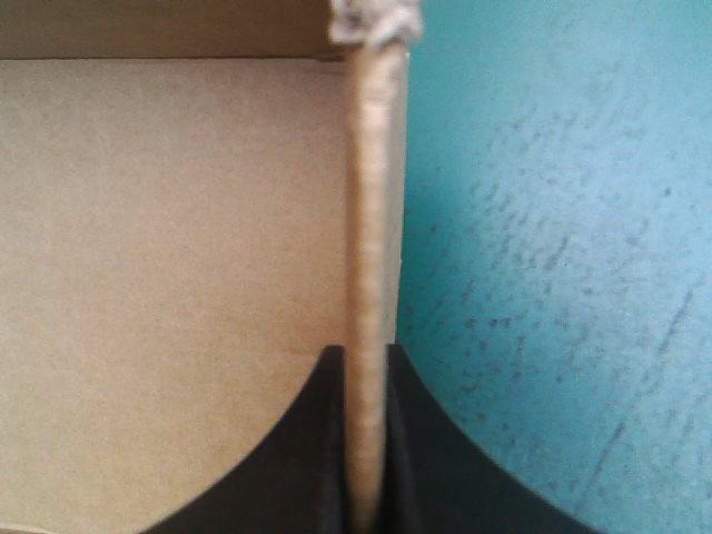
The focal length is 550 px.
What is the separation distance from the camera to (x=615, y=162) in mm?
219

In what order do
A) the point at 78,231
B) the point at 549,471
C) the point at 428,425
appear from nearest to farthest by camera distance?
the point at 428,425 < the point at 78,231 < the point at 549,471

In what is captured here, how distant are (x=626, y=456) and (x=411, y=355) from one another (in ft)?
0.283

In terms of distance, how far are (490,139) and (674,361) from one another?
0.110 metres

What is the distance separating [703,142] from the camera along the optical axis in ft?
0.692

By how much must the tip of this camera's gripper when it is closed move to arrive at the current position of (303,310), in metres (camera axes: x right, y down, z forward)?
(-0.017, -0.011, 0.047)

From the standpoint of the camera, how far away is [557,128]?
0.748 feet

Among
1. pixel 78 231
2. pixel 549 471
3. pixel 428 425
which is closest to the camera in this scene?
pixel 428 425

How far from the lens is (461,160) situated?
23.7cm

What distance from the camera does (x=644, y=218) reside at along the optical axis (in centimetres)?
21.3

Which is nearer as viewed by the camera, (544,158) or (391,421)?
(391,421)

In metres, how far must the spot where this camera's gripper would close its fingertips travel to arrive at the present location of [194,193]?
0.081

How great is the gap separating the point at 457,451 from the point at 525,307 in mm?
152

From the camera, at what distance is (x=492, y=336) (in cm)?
22.3

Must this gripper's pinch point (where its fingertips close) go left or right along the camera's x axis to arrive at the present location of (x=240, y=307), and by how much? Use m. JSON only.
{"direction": "left", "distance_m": 0.037}

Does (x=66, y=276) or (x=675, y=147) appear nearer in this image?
(x=66, y=276)

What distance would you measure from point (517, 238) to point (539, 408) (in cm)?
6.7

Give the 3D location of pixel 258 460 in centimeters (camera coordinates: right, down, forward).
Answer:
(-1.3, 3.0, 7.6)

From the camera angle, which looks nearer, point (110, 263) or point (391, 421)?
point (391, 421)

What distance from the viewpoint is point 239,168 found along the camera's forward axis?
0.163 meters

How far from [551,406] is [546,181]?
89mm

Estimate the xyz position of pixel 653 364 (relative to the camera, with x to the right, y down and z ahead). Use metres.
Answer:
(0.110, 0.045, 0.205)

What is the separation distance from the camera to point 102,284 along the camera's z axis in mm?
175

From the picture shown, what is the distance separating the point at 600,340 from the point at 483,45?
13.3 cm

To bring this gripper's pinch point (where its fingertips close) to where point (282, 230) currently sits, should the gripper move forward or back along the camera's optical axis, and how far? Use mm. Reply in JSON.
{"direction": "forward", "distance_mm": 42}

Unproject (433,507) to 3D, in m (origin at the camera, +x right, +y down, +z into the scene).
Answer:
(0.009, 0.031, 0.064)

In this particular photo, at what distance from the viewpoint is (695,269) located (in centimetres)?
20.5
